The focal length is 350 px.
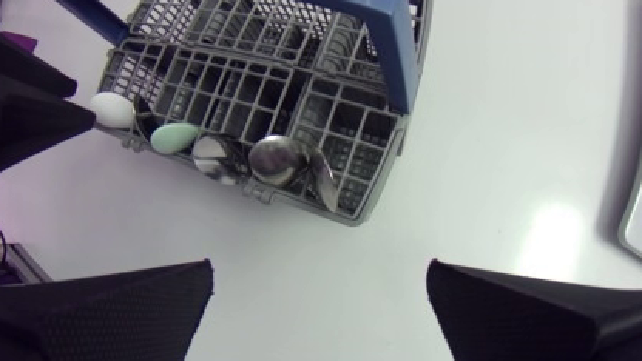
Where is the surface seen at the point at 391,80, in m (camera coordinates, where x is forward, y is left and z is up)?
(0.148, -0.031, 0.044)

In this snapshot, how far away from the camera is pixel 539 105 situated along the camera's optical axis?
0.913ft

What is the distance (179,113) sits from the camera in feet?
0.703

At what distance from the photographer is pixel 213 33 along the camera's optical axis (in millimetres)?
213

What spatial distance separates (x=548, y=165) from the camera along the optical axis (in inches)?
10.64

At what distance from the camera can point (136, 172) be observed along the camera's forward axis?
1.145ft

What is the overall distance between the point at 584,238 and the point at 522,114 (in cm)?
13.0

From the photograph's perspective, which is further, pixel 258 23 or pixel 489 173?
pixel 489 173

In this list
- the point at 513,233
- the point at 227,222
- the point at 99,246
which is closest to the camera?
the point at 513,233

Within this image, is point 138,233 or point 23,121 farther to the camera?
point 138,233

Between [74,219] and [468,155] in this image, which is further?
[74,219]

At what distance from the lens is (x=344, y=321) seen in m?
0.288

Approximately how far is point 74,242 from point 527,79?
21.28 inches

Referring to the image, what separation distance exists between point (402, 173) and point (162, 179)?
0.783ft

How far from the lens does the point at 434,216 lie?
28.6cm

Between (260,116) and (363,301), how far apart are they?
18.1 cm

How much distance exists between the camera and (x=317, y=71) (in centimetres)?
19.2

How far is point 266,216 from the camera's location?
31.3cm

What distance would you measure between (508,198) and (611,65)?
0.203 metres

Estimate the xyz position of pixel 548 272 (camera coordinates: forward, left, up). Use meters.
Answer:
(0.258, -0.203, -0.082)

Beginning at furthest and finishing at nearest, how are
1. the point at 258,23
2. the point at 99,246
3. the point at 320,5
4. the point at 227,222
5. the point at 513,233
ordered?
1. the point at 99,246
2. the point at 227,222
3. the point at 513,233
4. the point at 258,23
5. the point at 320,5

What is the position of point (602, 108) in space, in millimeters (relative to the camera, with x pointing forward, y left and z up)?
(264, -283, 72)

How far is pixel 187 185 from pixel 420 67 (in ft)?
0.823
